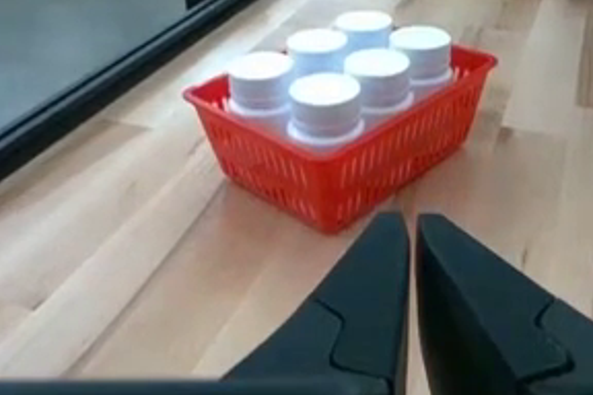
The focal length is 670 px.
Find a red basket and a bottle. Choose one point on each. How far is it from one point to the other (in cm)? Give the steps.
Red basket: pixel (326, 184), depth ~ 32.7 cm
Bottle: pixel (375, 66), depth ~ 35.5 cm
Gap across the image ~ 6.5 cm
Depth gap = 35.5 - 32.7 = 2.8 cm
Total distance = sqrt(gap across the image**2 + depth gap**2) = sqrt(6.5**2 + 2.8**2) = 7.1 cm
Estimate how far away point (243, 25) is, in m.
0.601
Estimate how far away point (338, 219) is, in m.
0.351
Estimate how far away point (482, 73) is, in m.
0.385
